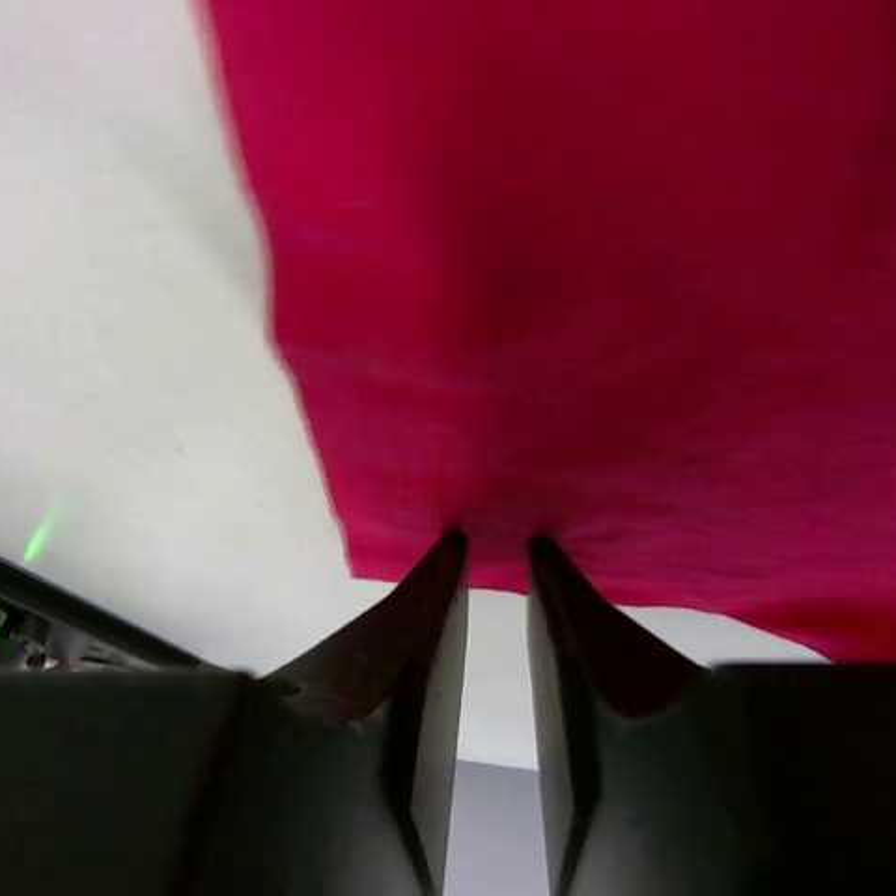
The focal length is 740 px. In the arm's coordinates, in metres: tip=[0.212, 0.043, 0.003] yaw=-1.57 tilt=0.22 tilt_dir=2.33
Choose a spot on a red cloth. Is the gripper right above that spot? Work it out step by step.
Red cloth: at (702, 290)
Going straight down, the gripper lands at: (495, 547)
Offset right in the image: about 0.024 m
Offset up in the image: about 0.081 m
Image right, in the arm's axes = (cos(yaw), sin(yaw)) = (cos(-1.57), sin(-1.57)) = (0.001, -1.000)
Image up, in the arm's axes = (-sin(yaw), cos(yaw)) = (1.000, 0.001)
Move = offset right * image right + offset up * image up = 0.024 * (0.001, -1.000) + 0.081 * (1.000, 0.001) = (0.081, -0.024) m
Target = tip + move = (0.212, 0.043) + (0.081, -0.024) = (0.293, 0.019) m
Length of the move = sqrt(0.081^2 + (-0.024)^2) = 0.084 m
Lined up (within 0.02 m)? 0.084 >= 0.02, so no
